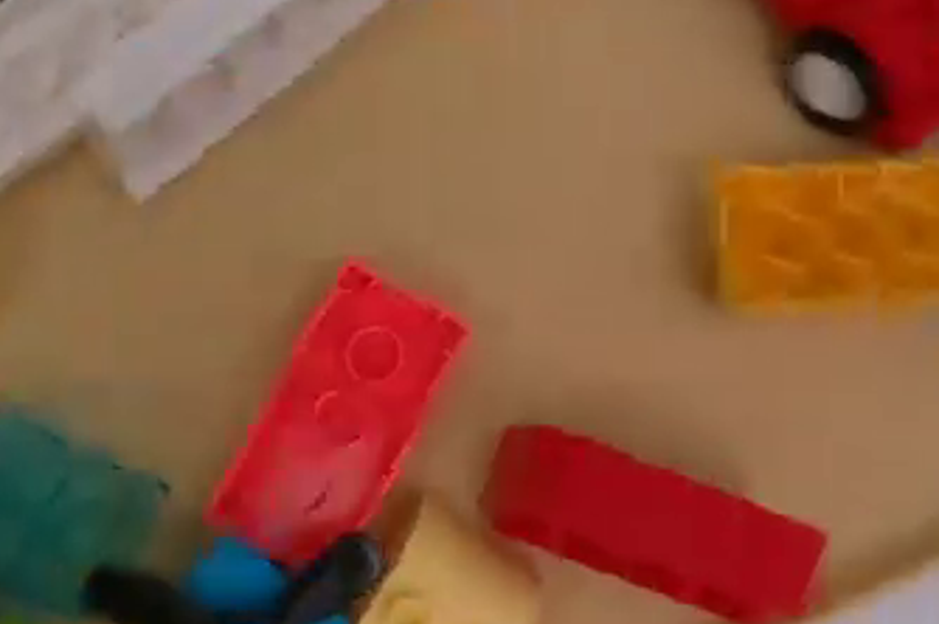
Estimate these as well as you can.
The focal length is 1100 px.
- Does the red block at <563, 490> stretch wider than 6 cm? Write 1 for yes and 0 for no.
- 0
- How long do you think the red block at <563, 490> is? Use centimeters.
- Around 6.9 cm
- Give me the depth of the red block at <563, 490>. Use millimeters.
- Around 224 mm
